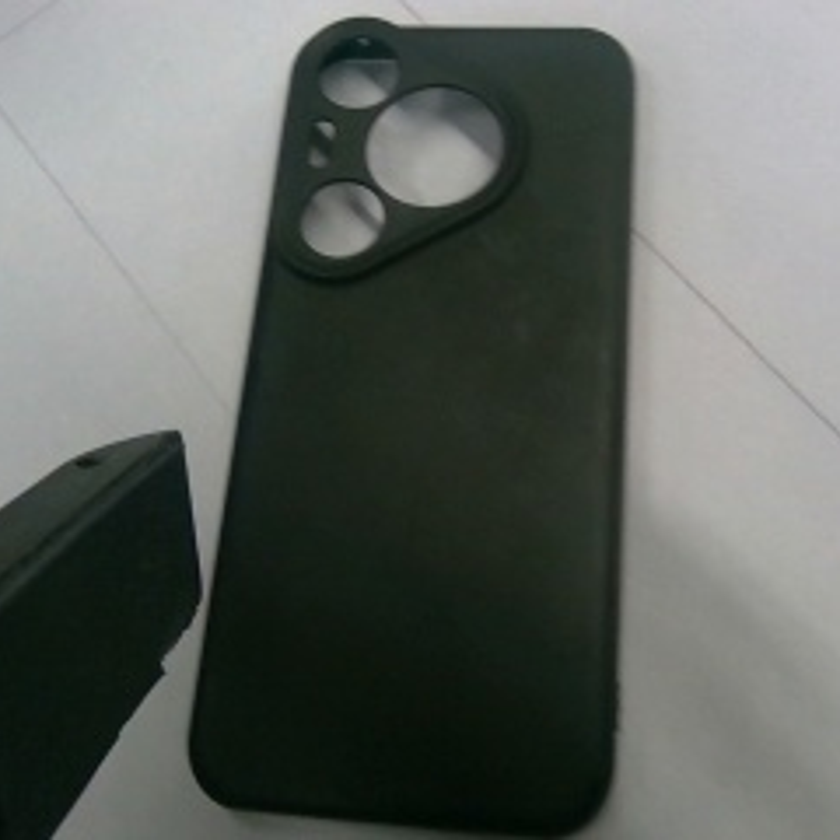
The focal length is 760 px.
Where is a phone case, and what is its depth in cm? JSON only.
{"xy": [442, 435], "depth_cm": 14.8}
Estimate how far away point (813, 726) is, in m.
0.140
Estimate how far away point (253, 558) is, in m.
0.144
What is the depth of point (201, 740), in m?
0.137
